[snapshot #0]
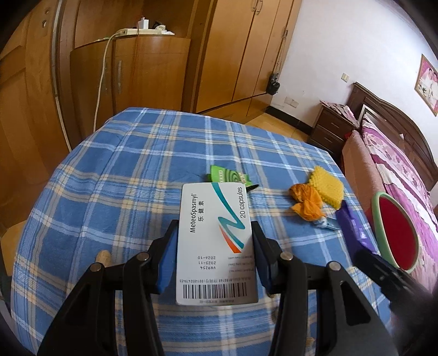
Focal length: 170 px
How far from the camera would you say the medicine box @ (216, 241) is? About 10.1 centimetres.
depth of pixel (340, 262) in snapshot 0 About 17.1 centimetres.
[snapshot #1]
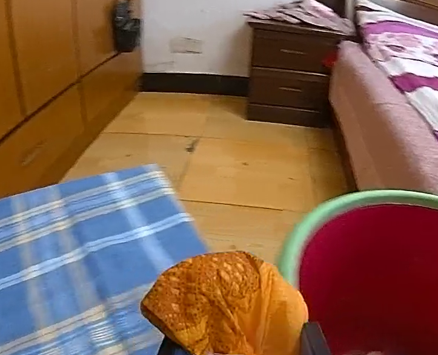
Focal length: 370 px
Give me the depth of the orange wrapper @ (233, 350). About 9.6 centimetres.
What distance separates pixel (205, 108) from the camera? About 202.8 centimetres.
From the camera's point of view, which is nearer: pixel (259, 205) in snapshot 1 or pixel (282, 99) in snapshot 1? Pixel (259, 205) in snapshot 1.
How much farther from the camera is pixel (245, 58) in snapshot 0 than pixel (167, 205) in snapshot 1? 53.6 centimetres.
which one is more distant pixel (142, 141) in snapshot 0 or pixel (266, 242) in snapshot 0 Pixel (142, 141) in snapshot 0.
